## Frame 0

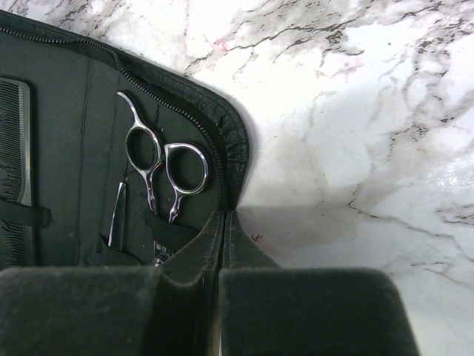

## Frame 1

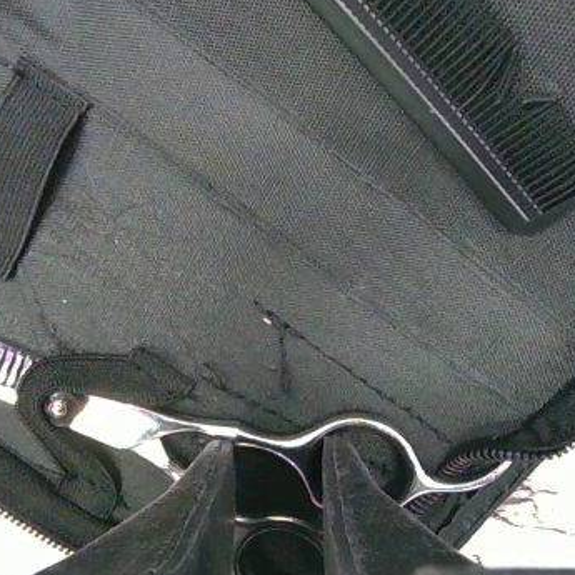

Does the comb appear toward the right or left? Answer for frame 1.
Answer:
right
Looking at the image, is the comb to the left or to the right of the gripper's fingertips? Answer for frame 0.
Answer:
left
